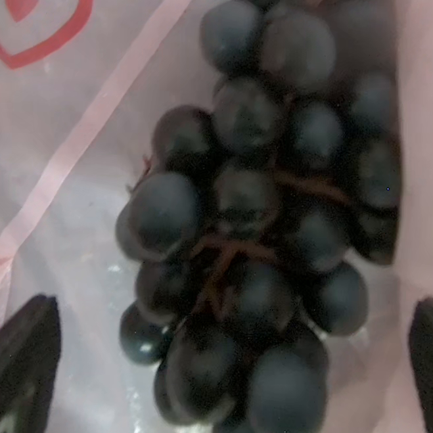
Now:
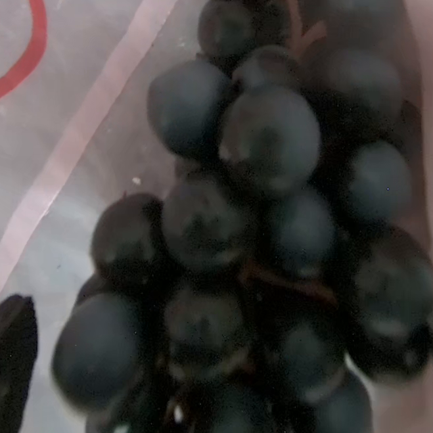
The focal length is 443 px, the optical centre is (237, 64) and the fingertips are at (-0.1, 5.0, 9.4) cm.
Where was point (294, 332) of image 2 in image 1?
[308, 218]
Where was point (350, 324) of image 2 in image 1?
[352, 215]
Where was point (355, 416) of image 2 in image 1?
[355, 289]
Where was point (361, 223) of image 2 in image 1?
[362, 129]
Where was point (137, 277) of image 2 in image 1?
[191, 160]
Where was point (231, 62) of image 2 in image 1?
[259, 12]
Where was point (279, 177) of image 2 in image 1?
[306, 77]
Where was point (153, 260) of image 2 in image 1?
[204, 147]
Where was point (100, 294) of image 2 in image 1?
[161, 171]
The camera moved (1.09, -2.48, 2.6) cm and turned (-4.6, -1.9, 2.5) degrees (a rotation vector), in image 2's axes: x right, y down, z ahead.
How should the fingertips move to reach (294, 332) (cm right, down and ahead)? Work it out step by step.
In image 1: (308, 218)
Lens distortion: small
Corrected for the turn = (308, 218) rotated by (4.6, 1.9, -2.5) degrees = (327, 176)
Disparity in y = 176 − 332 = -156 px
Pixels from centre = 176 − 64 = 112 px
Depth = (focal length × move down − pixels from centre × move ahead) ÷ disparity = (443 × (-2.48) − 112 × 2.6) ÷ (-156) = (-1098.64 − 291.2) ÷ (-156) = -1389.84 ÷ (-156) = 8.9 cm
Right of the camera ≈ 1.2 cm
Down from the camera ≈ 5.1 cm
Offset = (right, down, depth) − fingertips = (1.2, 5.1, 8.9) − (-0.1, 5.0, 9.4) = (1.3, 0.1, -0.5) cm
Between the fingers? yes
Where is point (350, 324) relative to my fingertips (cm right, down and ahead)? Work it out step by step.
In image 1: (352, 215)
Lens distortion: small
Corrected for the turn = (352, 215) rotated by (4.6, 1.9, -2.5) degrees = (371, 172)
Disparity in y = 172 − 324 = -152 px
Pixels from centre = 172 − 64 = 108 px
Depth = (focal length × move down − pixels from centre × move ahead) ÷ disparity = (443 × (-2.48) − 108 × 2.6) ÷ (-152) = (-1098.64 − 280.8) ÷ (-152) = -1379.44 ÷ (-152) = 9.1 cm
Right of the camera ≈ 2.3 cm
Down from the camera ≈ 5.0 cm
Offset = (right, down, depth) − fingertips = (2.3, 5.0, 9.1) − (-0.1, 5.0, 9.4) = (2.4, 0.0, -0.3) cm
Between the fingers? maybe
